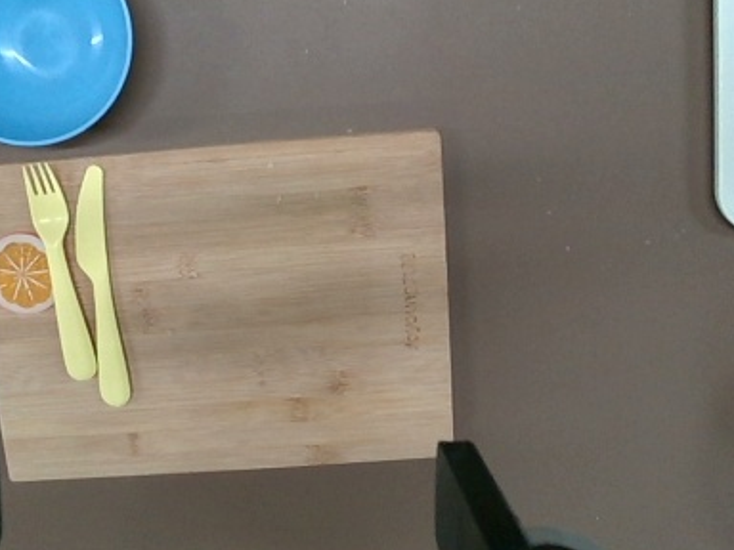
Determine if the end effector, advanced 20 centimeters along its pointing direction, would still be short of the cutting board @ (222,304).
Answer:
Yes
